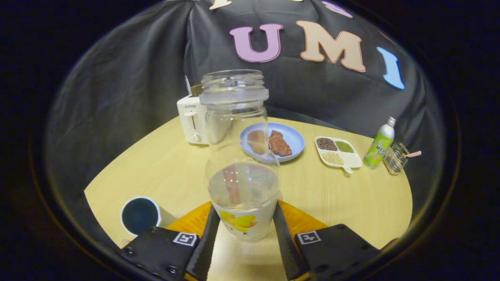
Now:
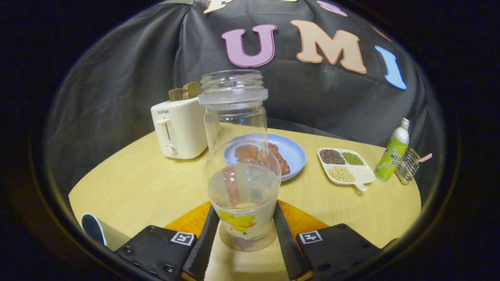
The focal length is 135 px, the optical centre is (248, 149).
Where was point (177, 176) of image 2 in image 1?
[202, 159]
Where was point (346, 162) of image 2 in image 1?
[337, 149]
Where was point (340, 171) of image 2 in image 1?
[332, 156]
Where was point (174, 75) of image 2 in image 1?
[185, 68]
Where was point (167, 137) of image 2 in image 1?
[192, 127]
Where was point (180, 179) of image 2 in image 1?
[205, 160]
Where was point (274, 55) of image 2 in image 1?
[280, 53]
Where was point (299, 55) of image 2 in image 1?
[302, 54]
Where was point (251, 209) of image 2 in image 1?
moved
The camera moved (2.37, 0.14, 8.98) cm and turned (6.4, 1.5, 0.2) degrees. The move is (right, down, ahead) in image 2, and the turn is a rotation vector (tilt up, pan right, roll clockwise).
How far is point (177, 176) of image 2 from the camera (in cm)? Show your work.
In image 1: (202, 159)
Lens distortion: too large to triangulate
Depth ~ 29.4 cm
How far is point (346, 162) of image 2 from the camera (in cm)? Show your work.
In image 1: (337, 149)
Lens distortion: too large to triangulate
Depth ~ 28.2 cm
